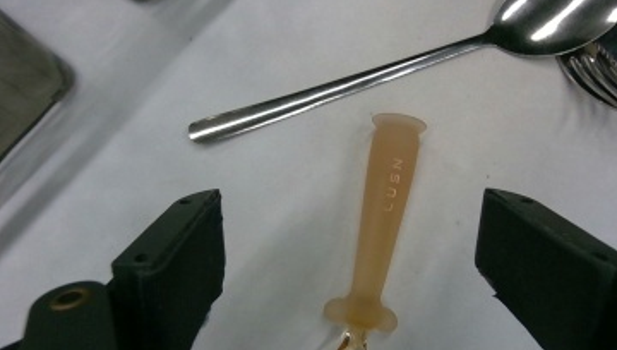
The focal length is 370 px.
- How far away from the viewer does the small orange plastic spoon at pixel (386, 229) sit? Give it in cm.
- Roughly 13.5cm.
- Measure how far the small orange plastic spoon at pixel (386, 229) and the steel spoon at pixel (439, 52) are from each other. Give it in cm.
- Roughly 8.1cm.
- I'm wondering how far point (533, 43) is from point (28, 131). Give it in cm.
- Roughly 20.8cm.
